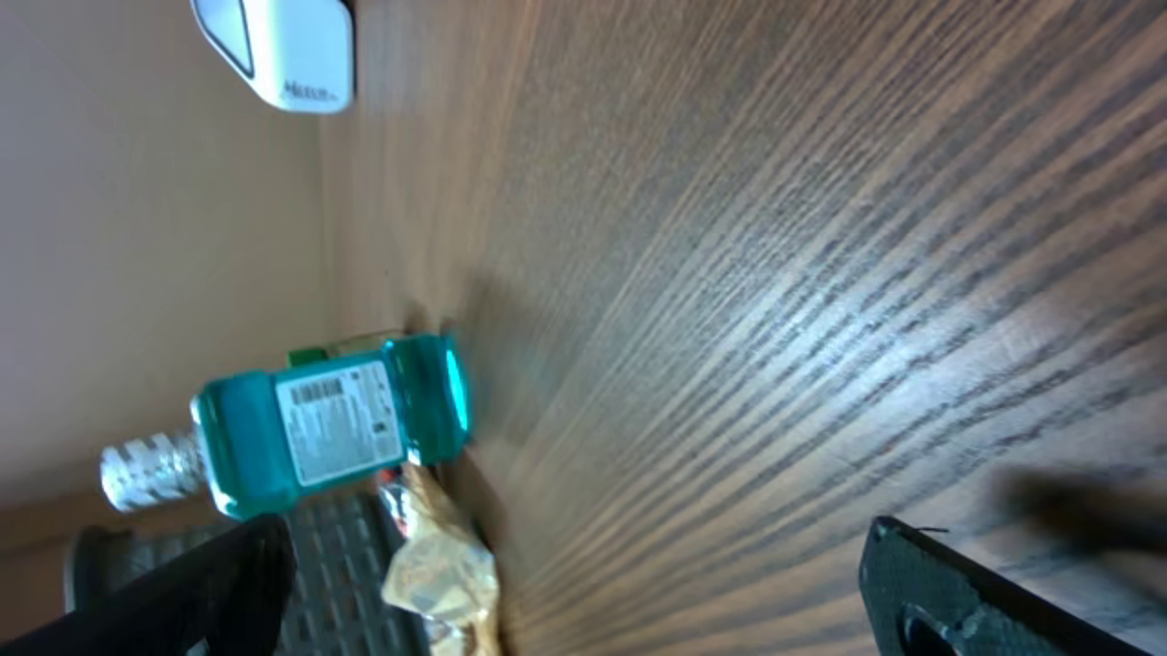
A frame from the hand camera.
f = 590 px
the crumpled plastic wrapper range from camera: 33.9 centimeters.
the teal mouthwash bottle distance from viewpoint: 30.2 centimeters.
